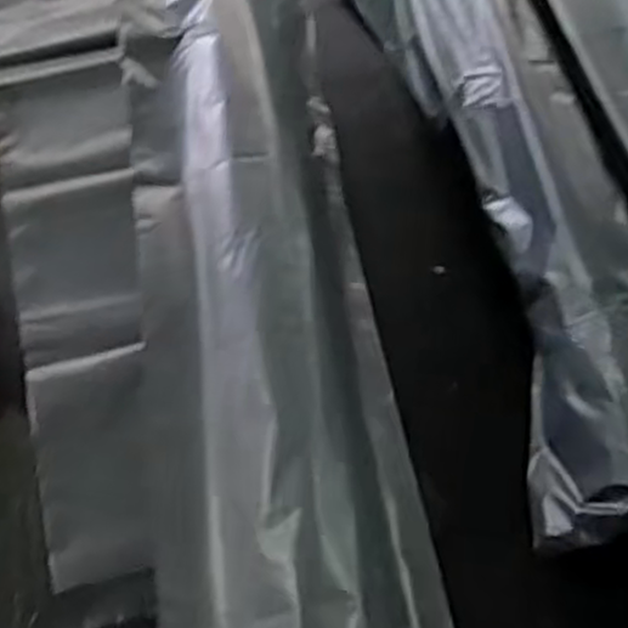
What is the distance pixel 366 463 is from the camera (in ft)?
1.888

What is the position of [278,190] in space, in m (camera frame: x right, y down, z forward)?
(-0.027, -0.093, 0.675)

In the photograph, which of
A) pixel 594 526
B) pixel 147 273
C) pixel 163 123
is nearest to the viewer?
pixel 594 526

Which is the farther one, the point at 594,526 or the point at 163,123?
the point at 163,123

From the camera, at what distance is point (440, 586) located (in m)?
0.563

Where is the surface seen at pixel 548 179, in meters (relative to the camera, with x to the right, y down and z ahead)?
(0.168, -0.098, 0.661)

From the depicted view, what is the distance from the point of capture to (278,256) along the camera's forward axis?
63.3 centimetres

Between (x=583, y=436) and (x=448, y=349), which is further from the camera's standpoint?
(x=448, y=349)

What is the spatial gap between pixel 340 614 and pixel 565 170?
347mm

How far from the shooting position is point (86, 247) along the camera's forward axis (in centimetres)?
72.8

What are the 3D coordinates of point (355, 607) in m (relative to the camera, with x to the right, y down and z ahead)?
(0.022, 0.163, 0.516)

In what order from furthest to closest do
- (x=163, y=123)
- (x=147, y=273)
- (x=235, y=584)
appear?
(x=163, y=123) → (x=147, y=273) → (x=235, y=584)

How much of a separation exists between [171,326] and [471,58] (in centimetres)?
34.6

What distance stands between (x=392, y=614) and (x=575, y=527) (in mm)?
129

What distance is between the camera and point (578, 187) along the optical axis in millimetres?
648

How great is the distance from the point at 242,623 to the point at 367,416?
0.166 metres

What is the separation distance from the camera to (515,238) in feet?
2.223

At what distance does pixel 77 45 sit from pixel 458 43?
35.8 cm

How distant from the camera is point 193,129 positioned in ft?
2.296

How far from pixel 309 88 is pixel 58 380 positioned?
0.354 meters

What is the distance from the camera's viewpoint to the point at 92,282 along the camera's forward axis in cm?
71.0

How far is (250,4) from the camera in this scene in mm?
797

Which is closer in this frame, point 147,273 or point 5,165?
point 147,273
